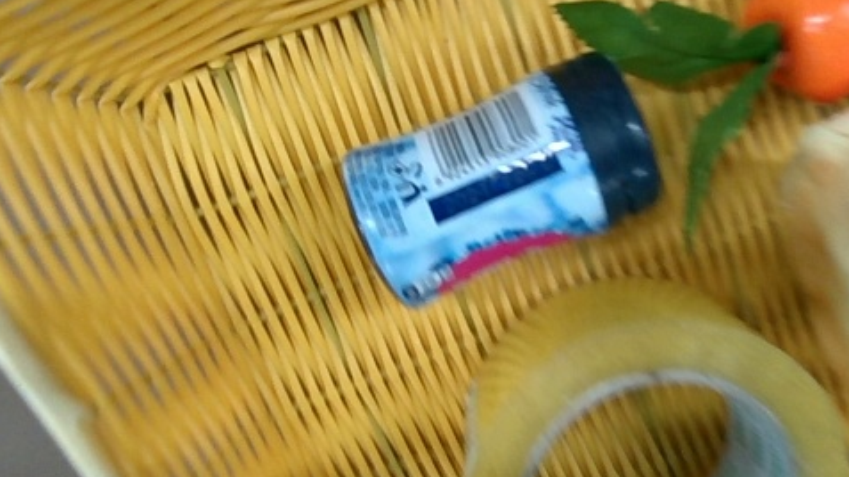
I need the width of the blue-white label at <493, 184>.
roughly 4.0 centimeters
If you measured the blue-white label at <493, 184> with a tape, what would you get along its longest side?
roughly 6.0 centimeters
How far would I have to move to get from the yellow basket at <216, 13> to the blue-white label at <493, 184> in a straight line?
roughly 8.9 centimeters
